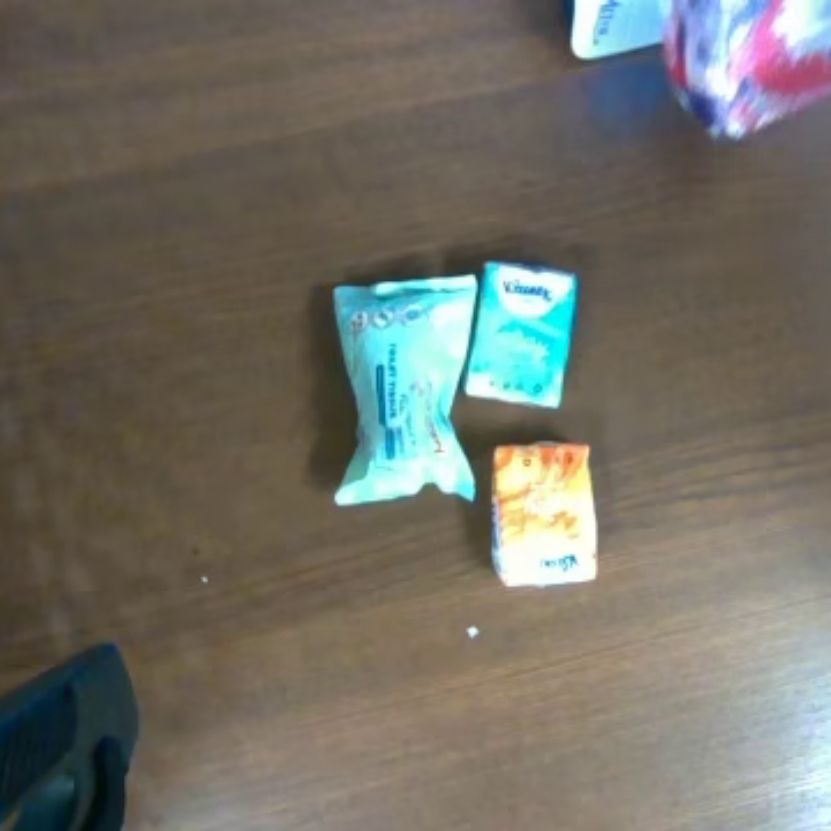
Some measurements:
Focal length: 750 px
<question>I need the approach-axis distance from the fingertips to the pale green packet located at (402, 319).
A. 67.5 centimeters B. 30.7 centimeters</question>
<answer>B</answer>
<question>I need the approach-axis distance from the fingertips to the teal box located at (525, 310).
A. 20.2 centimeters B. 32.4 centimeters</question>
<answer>B</answer>
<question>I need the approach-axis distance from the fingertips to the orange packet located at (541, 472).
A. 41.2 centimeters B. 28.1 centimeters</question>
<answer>B</answer>
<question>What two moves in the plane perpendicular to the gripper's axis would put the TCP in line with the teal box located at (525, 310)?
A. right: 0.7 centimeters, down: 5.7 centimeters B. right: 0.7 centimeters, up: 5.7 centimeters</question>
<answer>A</answer>
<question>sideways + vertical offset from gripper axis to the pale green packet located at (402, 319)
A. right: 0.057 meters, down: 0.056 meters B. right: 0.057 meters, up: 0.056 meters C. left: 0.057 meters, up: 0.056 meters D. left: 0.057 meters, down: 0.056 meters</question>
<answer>D</answer>
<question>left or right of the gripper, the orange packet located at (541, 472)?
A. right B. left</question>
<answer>A</answer>
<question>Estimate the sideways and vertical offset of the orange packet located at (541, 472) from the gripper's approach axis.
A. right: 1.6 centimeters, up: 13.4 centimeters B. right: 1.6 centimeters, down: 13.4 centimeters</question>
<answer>B</answer>
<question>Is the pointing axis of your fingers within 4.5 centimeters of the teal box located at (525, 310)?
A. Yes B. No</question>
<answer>B</answer>
